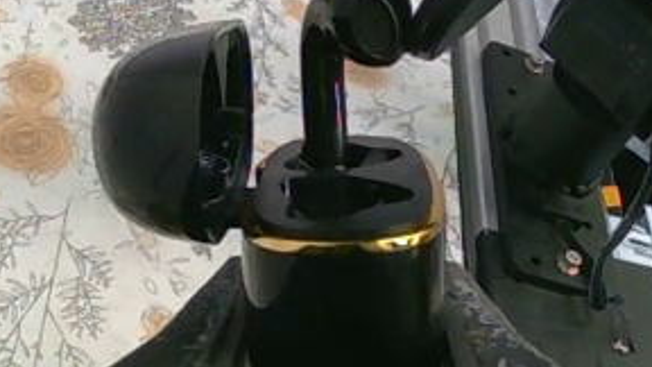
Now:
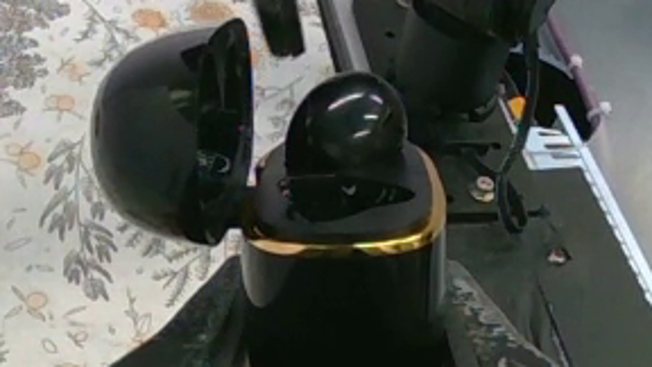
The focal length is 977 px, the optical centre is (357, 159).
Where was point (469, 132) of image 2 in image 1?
[569, 206]
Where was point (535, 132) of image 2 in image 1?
[628, 226]
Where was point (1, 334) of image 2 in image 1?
[110, 261]
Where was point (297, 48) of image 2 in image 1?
moved
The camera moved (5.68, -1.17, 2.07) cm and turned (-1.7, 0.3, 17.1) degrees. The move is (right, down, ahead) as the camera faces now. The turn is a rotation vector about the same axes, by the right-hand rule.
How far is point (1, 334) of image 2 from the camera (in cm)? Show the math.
In image 1: (110, 261)
Lens distortion: small
Corrected for the turn = (110, 261) rotated by (1.7, -0.3, -17.1) degrees = (142, 301)
Shift in x = 142 − 1 = 141 px
Pixels from centre = 142 − 357 = -215 px
Depth = (focal length × move right − pixels from centre × move ahead) ÷ shift = (977 × 5.68 − (-215) × 2.07) ÷ 141 = (5549.36 − (-445.05)) ÷ 141 = 5994.41 ÷ 141 = 42.5 cm
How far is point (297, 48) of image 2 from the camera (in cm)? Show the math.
In image 1: it moved, so can't triangulate
Estimated depth ≈ 13.0 cm
